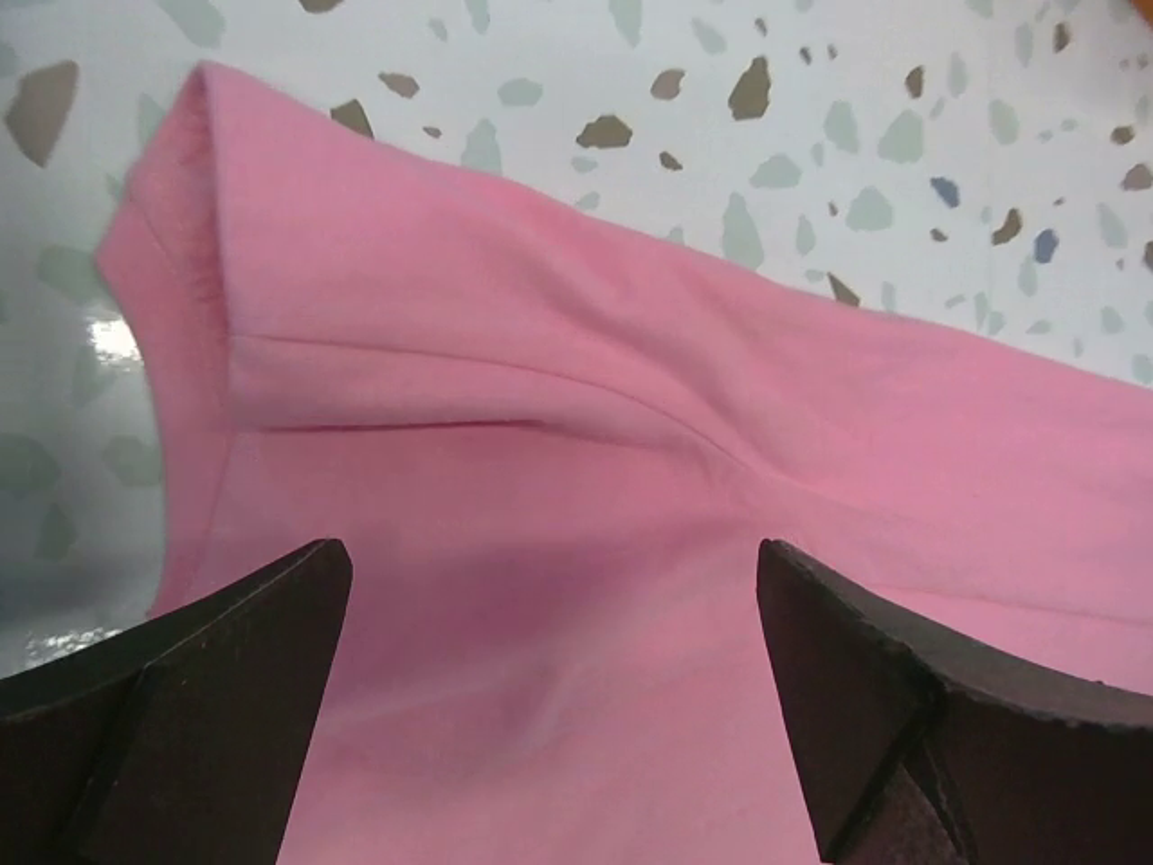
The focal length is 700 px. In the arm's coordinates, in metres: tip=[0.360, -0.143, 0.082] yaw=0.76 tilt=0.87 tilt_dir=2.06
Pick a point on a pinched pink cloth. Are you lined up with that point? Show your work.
Pinched pink cloth: at (550, 415)
Where the gripper would land if lowered straight down: (486, 515)
Offset right in the picture ≈ 0.020 m
Offset up in the picture ≈ 0.031 m
Picture right, in the arm's axes = (cos(yaw), sin(yaw)) = (cos(0.76), sin(0.76)) = (0.725, 0.689)
Picture up, in the arm's axes = (-sin(yaw), cos(yaw)) = (-0.689, 0.725)
Move = offset right × picture right + offset up × picture up = 0.020 × (0.725, 0.689) + 0.031 × (-0.689, 0.725) = (-0.007, 0.036) m
Target = tip + move = (0.360, -0.143) + (-0.007, 0.036) = (0.353, -0.107) m
Distance to move = √((-0.007)² + 0.036²) = 0.037 m
Lined up (within 0.02 m)? 0.037 ≥ 0.02, so no
